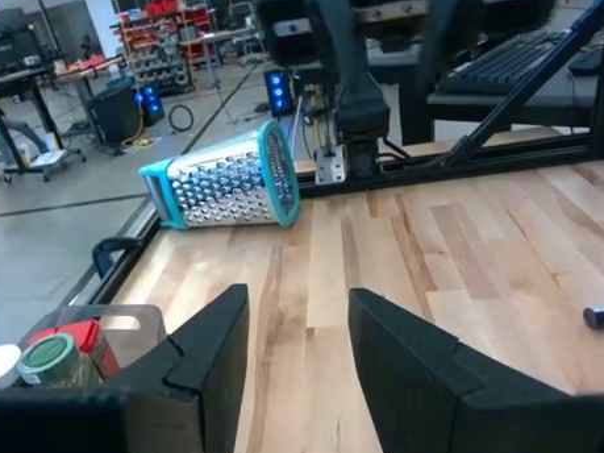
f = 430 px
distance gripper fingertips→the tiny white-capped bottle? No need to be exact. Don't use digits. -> forty centimetres
